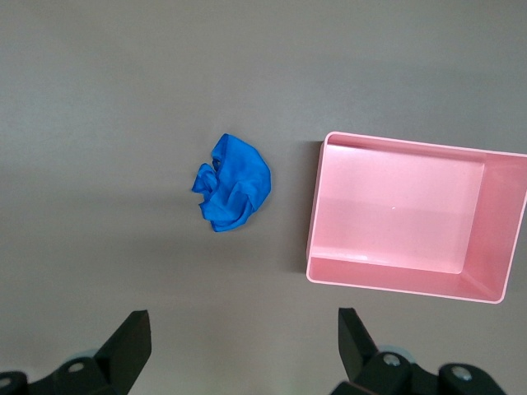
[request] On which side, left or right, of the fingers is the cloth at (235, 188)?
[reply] Left.
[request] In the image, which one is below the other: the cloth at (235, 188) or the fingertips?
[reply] The fingertips.
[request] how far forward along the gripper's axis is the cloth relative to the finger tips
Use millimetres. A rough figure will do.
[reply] Approx. 416 millimeters.
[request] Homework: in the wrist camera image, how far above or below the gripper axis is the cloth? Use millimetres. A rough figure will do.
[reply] Up: 30 millimeters.
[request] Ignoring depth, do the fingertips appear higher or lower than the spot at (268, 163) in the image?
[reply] Lower.
